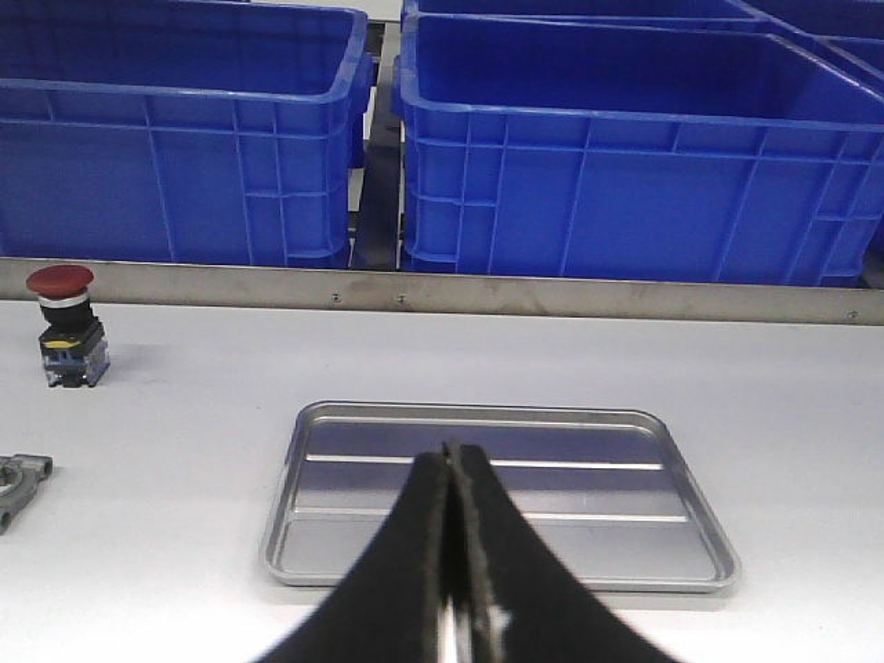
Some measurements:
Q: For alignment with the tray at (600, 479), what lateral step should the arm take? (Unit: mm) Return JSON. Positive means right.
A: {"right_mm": 91}
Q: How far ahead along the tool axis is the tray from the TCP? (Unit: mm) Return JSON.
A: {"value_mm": 246}
